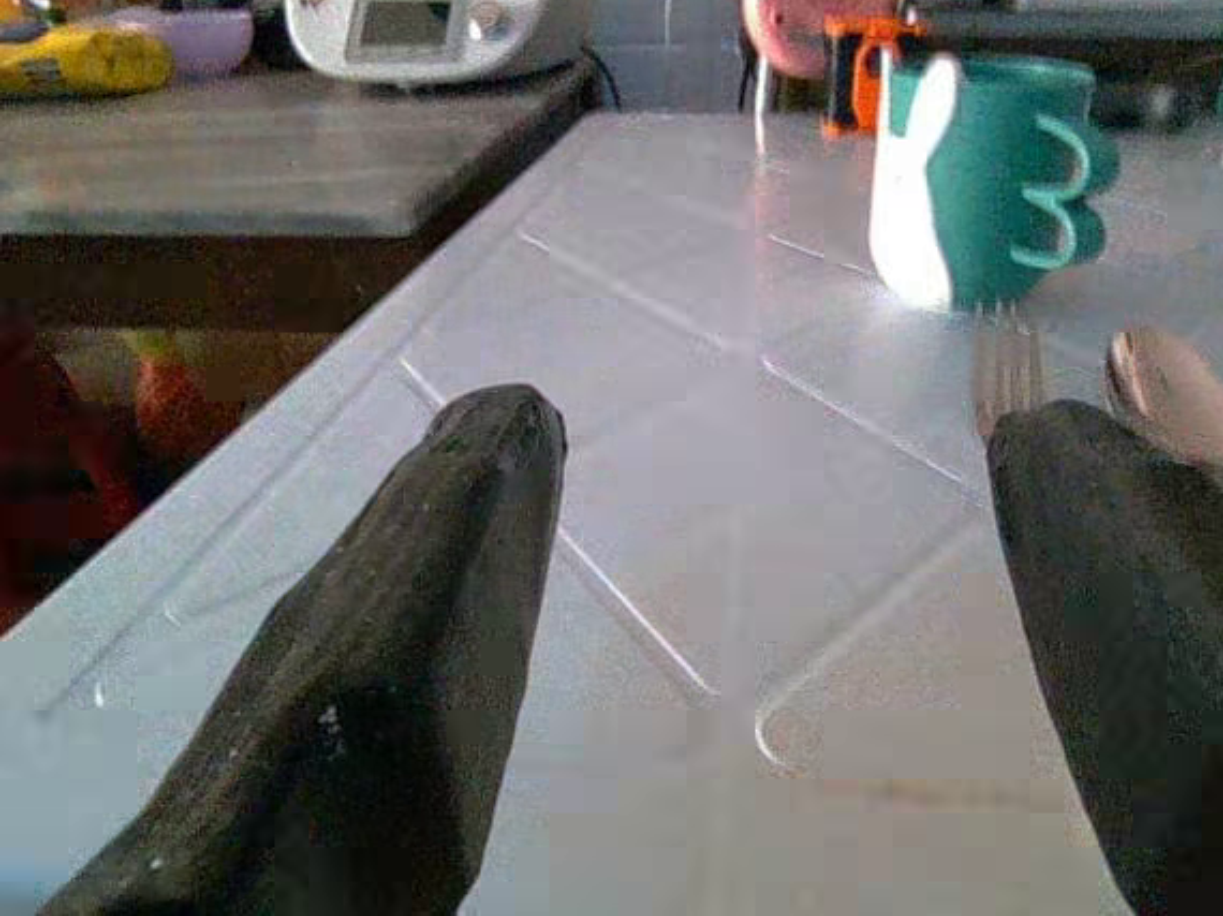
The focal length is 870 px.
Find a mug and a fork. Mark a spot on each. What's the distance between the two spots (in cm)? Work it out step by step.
Mug: pixel (979, 179), depth: about 32.5 cm
Fork: pixel (1005, 374), depth: about 31.3 cm
Difference in the image plane: about 7.4 cm
Depth difference = 32.5 - 31.3 = 1.2 cm
Distance = sqrt(difference in the image plane^2 + depth difference^2) = sqrt(7.4^2 + 1.2^2) = 7.5 cm
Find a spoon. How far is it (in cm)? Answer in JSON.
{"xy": [1174, 391], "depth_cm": 27.0}
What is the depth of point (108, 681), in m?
0.186
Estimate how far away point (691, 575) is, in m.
0.217
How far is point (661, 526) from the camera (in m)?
0.235
